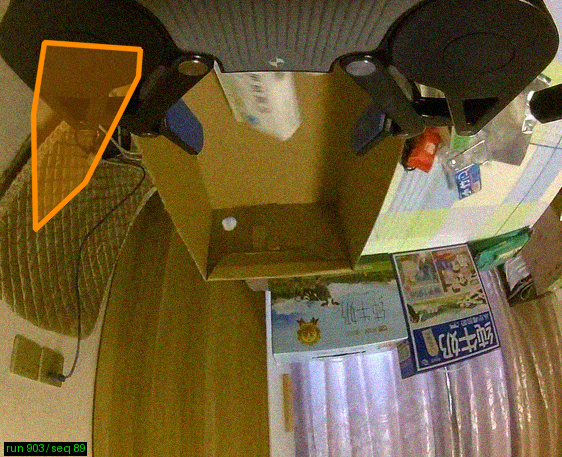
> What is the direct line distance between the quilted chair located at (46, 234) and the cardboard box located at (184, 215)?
about 42.8 centimeters
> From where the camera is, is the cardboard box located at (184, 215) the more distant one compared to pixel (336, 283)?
no
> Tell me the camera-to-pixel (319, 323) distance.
about 53.4 centimeters
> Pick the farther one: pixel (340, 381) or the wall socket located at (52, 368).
pixel (340, 381)
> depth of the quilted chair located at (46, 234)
about 46.6 centimeters
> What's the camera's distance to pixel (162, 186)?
about 24.3 centimeters
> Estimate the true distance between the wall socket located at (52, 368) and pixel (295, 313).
about 60.6 centimeters
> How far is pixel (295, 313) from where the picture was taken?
about 55.0 centimeters
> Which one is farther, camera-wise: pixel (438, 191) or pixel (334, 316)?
pixel (334, 316)
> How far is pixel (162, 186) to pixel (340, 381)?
about 137.6 centimeters
